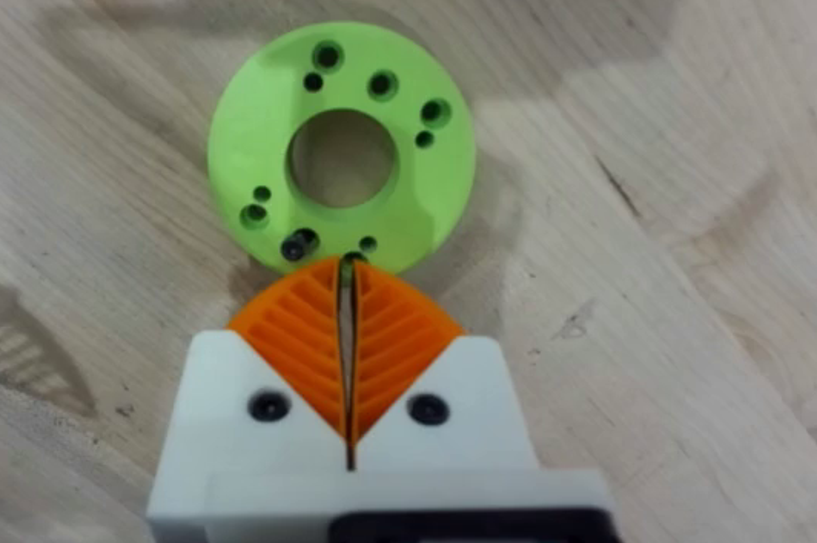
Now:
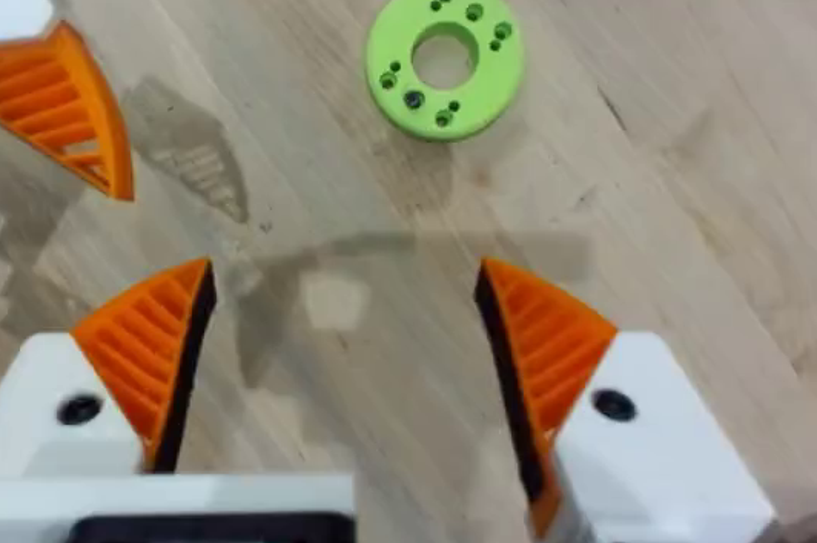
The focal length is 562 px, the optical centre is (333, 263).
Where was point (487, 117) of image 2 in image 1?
[424, 254]
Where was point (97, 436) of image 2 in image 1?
on the gripper
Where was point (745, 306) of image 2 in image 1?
[788, 417]
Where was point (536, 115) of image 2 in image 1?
[500, 213]
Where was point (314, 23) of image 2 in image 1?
[114, 111]
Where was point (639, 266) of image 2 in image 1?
[650, 390]
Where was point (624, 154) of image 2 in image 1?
[634, 251]
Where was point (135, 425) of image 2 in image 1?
on the gripper
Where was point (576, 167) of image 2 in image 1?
[563, 279]
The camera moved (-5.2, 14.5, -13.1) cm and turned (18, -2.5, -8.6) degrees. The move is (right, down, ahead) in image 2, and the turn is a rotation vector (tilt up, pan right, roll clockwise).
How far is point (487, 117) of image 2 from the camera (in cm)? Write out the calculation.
Same point in image 1: (424, 254)
Lens distortion: small
With the camera's turn undone = (424, 254) rotated by (-18, 2.5, 8.6) degrees = (441, 453)
Shift in y = 453 - 117 = 336 px
Pixels from centre = 453 - 263 = 190 px
Depth = (focal length * move down - pixels from centre * move ahead) / shift = (562 * 14.5 - 190 * (-13.1)) / 336 = (8149 - (-2489)) / 336 = 10638 / 336 = 31.7 cm
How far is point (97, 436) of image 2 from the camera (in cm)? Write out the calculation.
Same point in image 1: it moves with the camera, so can't triangulate
Depth ≈ 10.9 cm
